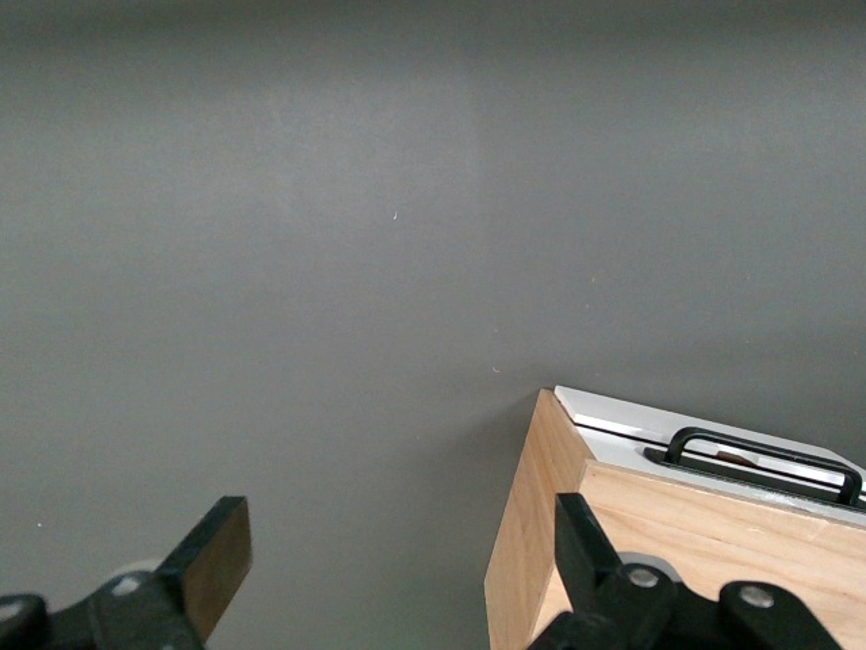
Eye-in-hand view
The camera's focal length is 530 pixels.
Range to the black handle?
~444 millimetres
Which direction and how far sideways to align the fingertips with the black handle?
right: 217 millimetres
